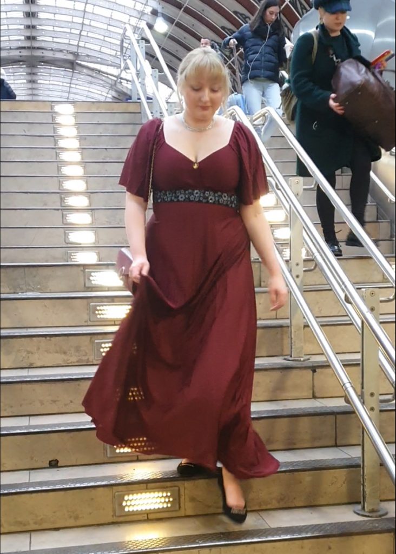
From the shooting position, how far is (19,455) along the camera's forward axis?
2.36 meters

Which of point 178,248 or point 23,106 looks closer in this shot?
point 178,248

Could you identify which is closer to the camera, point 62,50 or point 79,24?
point 79,24

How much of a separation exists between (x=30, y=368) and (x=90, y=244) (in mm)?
1614

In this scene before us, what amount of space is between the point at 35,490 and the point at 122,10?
7.55 ft

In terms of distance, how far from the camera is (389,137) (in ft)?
2.49

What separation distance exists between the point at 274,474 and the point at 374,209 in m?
1.16

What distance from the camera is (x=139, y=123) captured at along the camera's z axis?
21.2ft

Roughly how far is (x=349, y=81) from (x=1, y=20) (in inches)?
298

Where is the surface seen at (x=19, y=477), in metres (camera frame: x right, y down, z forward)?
(-0.64, 0.72, 2.28)

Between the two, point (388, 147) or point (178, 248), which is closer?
point (388, 147)

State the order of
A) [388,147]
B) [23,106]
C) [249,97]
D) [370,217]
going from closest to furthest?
[388,147], [370,217], [249,97], [23,106]

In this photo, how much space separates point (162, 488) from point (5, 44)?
12.4 m

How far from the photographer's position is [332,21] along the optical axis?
7.93 feet

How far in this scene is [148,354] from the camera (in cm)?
201

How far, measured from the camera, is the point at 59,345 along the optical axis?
9.62ft

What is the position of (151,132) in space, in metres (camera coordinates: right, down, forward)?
(-0.15, -0.46, 2.04)

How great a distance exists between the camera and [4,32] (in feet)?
36.7

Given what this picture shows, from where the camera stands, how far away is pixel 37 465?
238 cm

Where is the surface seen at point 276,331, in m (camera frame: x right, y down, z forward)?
(0.37, 0.26, 3.05)

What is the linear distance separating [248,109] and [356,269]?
220 cm

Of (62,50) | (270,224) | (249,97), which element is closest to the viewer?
(270,224)

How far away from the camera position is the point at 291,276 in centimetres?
287
